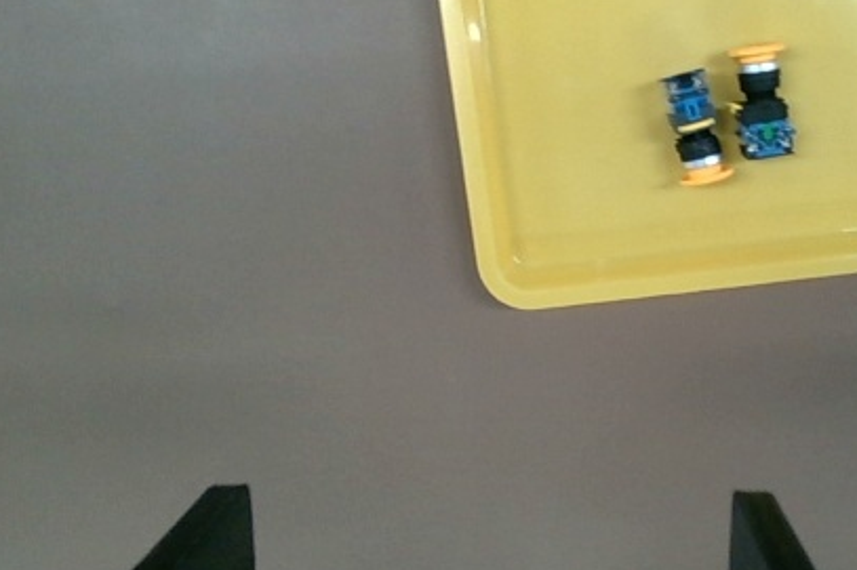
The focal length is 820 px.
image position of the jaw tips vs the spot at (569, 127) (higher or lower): Lower
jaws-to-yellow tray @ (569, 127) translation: Right 2.7 cm, up 7.2 cm, forward 44.0 cm
